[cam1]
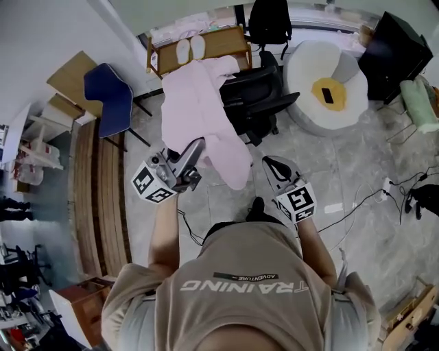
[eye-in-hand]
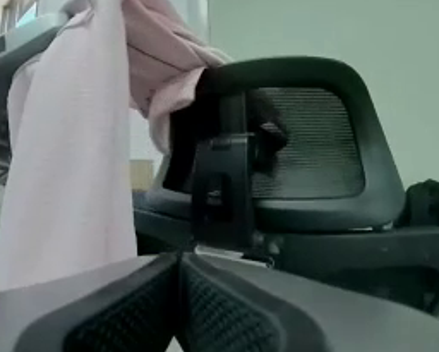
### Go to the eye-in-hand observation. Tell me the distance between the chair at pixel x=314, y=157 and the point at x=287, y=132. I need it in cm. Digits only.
4.1

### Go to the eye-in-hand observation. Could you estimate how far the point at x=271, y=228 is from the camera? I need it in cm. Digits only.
27.5

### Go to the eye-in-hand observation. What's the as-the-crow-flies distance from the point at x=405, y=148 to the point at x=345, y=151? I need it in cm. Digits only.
117.6

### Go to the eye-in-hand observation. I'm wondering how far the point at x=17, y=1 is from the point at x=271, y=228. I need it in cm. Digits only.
692.9

